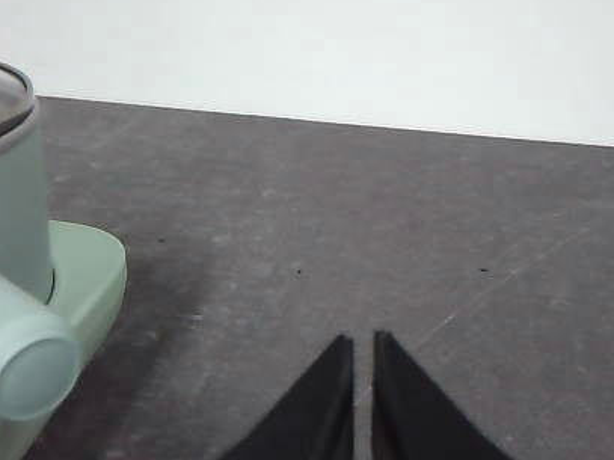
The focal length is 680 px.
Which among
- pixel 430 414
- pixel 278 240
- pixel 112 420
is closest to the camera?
pixel 430 414

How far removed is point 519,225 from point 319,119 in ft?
0.945

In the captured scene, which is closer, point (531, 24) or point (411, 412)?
point (411, 412)

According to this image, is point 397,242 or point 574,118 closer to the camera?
point 397,242

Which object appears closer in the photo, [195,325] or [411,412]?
[411,412]

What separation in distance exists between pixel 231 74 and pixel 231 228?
0.925ft

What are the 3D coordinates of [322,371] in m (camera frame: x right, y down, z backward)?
(0.002, 0.022, -0.106)

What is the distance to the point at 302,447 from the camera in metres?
0.085

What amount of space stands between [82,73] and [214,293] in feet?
1.432

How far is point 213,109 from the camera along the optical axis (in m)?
0.758

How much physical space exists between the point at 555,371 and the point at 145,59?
1.809 feet

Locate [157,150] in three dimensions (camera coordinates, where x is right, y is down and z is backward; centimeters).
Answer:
(-13.8, -7.5, -64.2)

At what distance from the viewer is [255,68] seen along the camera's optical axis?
72.8cm

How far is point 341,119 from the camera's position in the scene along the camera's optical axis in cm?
74.0

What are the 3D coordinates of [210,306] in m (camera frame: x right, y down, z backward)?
(-0.058, 0.046, -0.419)

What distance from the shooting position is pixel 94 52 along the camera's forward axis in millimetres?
750

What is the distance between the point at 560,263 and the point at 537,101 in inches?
10.79

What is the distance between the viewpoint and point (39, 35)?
29.58 inches

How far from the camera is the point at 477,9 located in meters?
0.661

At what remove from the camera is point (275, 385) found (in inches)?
14.11

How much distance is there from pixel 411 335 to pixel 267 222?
0.166 m

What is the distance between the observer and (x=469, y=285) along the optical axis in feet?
1.471

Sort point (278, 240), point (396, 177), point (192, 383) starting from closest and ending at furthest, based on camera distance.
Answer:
1. point (192, 383)
2. point (278, 240)
3. point (396, 177)
